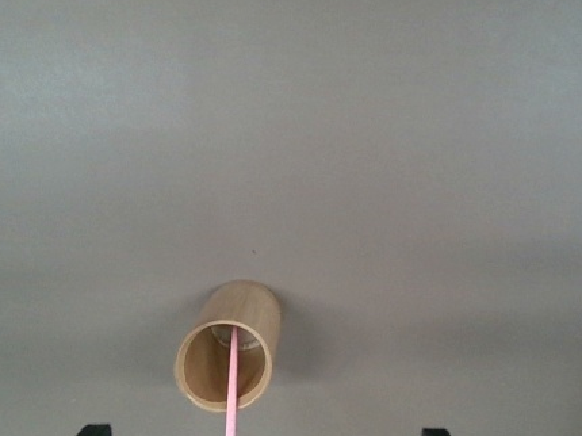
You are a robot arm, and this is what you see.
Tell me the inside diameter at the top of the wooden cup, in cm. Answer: 7.4 centimetres
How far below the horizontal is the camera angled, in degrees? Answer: 82 deg
